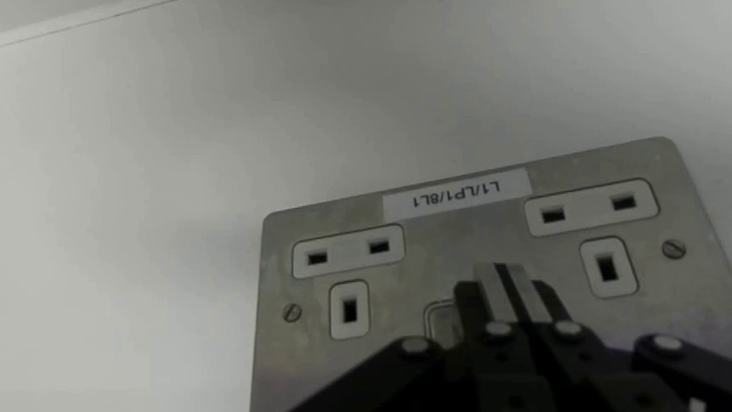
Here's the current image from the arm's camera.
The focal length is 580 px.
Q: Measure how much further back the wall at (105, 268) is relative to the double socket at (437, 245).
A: 35mm
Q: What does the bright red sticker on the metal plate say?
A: The sticker on the plate is white rather than red, and it reads L1/LP1/8L1, upside down in this view.
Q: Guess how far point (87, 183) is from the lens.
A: 258mm
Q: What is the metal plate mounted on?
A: A pale wall.
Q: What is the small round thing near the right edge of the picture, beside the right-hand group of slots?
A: It is a slotted screw head.
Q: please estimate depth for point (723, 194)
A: 177mm
